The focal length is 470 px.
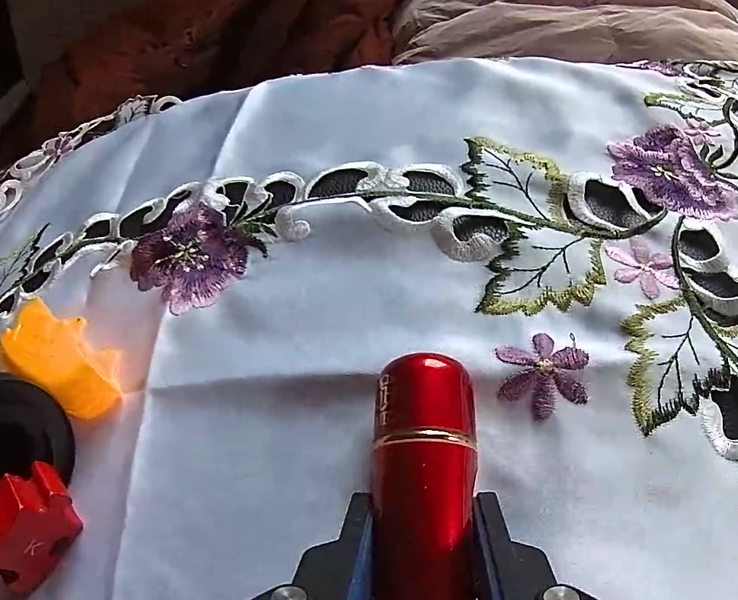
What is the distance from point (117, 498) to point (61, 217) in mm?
183

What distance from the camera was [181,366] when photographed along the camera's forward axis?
6.01 inches

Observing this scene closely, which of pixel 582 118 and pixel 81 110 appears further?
pixel 81 110

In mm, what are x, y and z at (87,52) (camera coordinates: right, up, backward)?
(-418, 385, -530)

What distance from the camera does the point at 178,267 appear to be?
18.1cm

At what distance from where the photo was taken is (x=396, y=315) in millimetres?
150

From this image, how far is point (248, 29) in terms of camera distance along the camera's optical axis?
43.7 cm

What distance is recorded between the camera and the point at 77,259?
20.2 cm

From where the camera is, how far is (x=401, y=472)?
100 mm

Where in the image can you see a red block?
(20,528)

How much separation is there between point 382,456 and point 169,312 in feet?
0.347

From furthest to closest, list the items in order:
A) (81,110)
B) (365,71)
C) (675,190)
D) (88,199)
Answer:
1. (81,110)
2. (365,71)
3. (88,199)
4. (675,190)

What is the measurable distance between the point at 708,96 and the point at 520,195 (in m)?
0.168

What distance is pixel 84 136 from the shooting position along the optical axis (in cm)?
29.9

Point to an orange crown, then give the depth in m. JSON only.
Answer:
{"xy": [59, 357], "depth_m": 0.137}

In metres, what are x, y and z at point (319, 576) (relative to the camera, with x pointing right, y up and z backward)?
(-0.011, -0.052, -0.078)

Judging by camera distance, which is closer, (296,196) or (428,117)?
(296,196)

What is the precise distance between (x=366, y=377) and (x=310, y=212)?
78mm

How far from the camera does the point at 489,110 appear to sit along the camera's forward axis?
0.693ft

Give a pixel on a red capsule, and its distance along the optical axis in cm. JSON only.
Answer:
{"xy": [423, 487], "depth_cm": 9.7}
